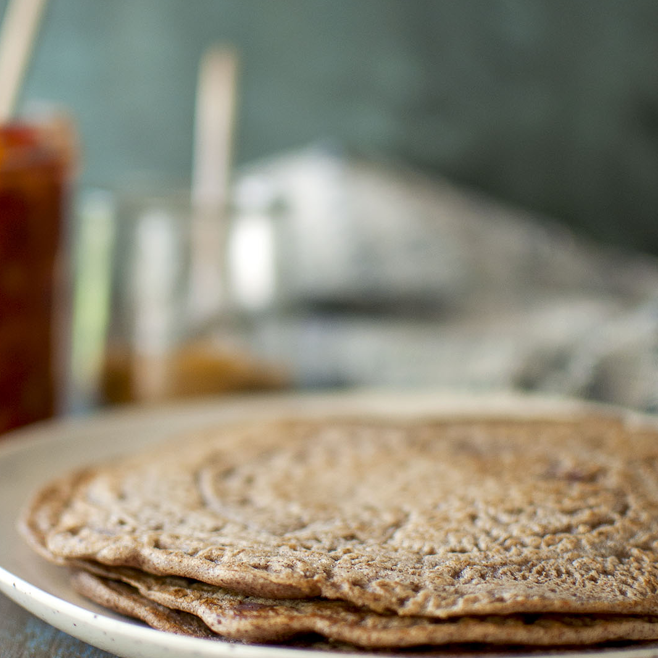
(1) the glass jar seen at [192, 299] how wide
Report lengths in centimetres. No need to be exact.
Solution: 7cm
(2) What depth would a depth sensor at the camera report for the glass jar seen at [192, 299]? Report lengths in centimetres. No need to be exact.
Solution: 62cm
